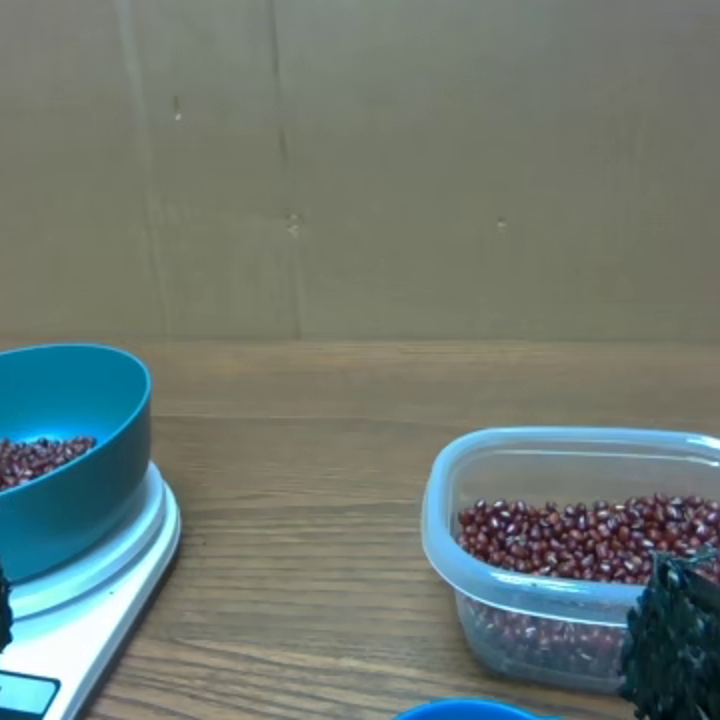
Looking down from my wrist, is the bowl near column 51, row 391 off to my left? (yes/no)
yes
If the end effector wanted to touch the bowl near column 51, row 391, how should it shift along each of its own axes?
left by 7.0in / down by 4.7in / forward by 11.5in
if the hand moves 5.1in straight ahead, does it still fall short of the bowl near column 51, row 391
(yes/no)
yes
